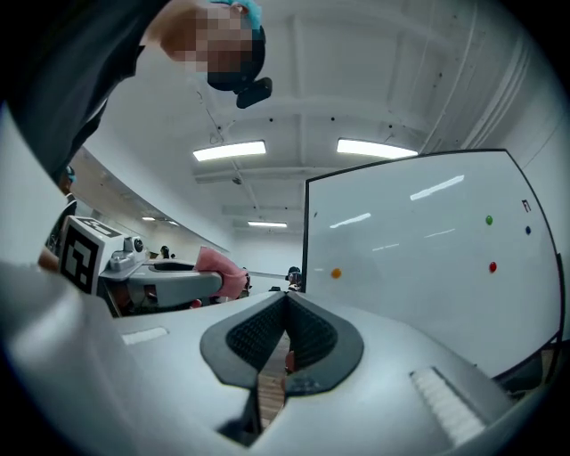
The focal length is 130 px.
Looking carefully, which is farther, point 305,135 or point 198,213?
point 198,213

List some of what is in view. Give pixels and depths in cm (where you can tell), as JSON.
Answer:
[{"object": "cloth", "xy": [222, 267], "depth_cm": 15.9}, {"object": "whiteboard", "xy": [419, 258]}]

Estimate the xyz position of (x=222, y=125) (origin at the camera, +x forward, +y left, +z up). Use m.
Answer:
(2.036, 1.199, 1.929)

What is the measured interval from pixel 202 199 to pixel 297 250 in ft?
11.503

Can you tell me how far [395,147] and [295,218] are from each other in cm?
351.2

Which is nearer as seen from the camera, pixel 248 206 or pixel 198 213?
pixel 198 213

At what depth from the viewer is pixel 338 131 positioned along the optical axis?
202.7 centimetres

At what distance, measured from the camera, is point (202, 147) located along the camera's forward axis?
7.836 ft

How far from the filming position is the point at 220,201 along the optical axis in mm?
4110

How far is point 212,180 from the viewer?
3057mm

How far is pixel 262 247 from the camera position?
16.074 feet

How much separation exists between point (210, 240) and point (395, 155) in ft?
16.316

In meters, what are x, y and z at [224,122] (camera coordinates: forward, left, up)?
(1.993, 1.128, 1.945)

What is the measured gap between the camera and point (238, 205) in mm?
4227

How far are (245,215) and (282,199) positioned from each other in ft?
4.684

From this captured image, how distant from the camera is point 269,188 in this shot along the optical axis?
11.187 ft

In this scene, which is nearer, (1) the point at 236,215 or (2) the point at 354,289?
(2) the point at 354,289

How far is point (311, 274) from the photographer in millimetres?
486
